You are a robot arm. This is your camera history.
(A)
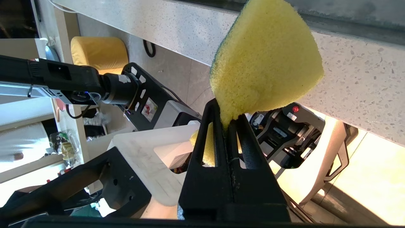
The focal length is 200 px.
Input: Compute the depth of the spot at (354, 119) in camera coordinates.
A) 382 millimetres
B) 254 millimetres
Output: B
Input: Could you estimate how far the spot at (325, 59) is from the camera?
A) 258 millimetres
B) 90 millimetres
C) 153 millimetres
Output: A
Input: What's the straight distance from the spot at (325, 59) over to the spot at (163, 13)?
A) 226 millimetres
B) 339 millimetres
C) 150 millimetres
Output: B
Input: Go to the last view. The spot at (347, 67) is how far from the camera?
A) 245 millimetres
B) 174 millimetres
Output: A
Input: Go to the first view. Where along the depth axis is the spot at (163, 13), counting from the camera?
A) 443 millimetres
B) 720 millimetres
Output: A
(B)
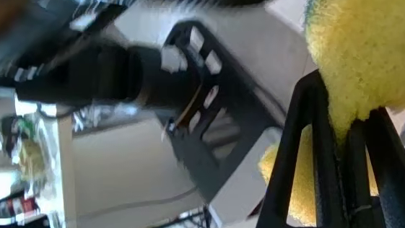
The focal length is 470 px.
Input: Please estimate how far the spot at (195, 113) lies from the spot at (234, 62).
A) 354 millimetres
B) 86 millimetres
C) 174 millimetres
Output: B
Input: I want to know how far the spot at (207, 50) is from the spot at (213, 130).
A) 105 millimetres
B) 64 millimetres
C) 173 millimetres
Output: A
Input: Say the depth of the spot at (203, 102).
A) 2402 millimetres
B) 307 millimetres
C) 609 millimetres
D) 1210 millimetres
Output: C
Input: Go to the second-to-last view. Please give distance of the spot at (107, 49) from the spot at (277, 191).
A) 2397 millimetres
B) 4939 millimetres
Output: A
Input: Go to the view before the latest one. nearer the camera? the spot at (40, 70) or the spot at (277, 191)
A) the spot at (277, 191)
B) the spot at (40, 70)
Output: A
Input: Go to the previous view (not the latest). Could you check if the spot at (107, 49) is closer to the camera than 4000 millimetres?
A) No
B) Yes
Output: B
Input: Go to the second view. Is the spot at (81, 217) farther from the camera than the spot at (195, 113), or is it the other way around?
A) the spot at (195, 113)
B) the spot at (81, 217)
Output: B
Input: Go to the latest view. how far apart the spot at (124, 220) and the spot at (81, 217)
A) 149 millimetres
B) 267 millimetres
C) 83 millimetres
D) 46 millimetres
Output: A
